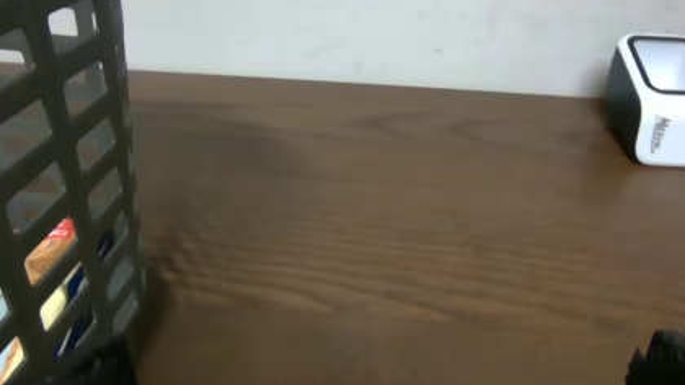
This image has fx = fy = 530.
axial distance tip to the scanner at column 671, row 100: 36 centimeters
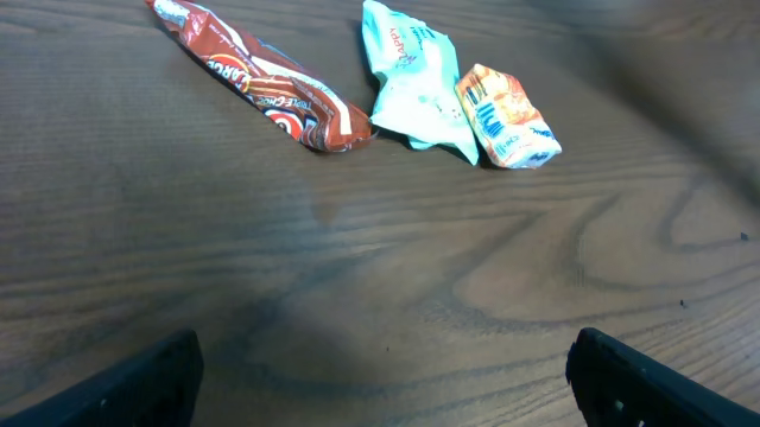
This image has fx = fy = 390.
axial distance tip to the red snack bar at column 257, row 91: 16 centimeters
